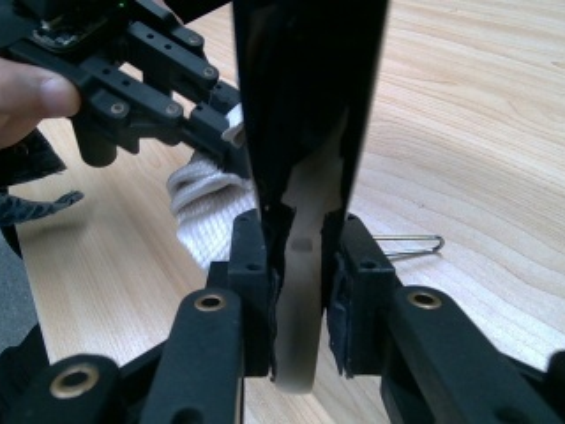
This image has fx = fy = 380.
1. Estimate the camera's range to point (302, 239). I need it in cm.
It's 7.6 cm away.
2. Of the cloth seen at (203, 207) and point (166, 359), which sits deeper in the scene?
The cloth seen at (203, 207) is the more distant one.
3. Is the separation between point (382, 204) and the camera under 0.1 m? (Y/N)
N
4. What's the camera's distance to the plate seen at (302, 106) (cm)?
Close to 5.6 cm.
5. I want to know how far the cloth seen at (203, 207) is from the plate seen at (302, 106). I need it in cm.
It's about 12.1 cm.
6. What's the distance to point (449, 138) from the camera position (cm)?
That's 27.8 cm.
